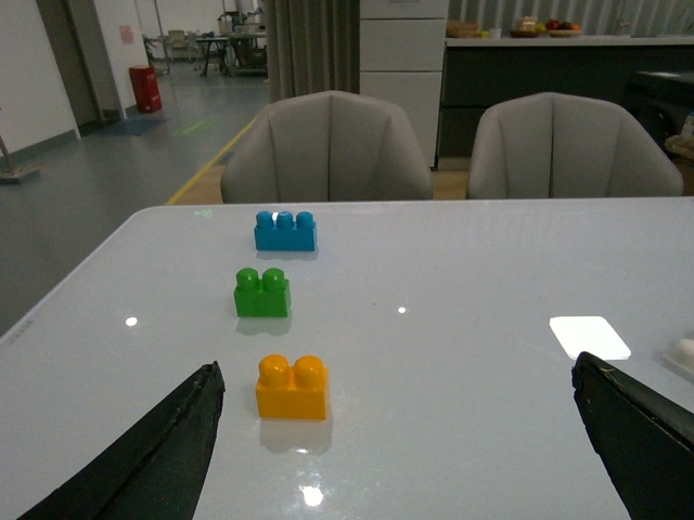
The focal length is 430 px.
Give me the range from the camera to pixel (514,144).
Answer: Around 102.5 cm.
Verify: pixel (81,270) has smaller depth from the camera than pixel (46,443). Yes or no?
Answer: No.
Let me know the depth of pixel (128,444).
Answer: Around 7.3 cm.
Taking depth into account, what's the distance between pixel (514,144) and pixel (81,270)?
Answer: Around 93.4 cm.
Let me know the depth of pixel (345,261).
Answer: Around 66.9 cm.
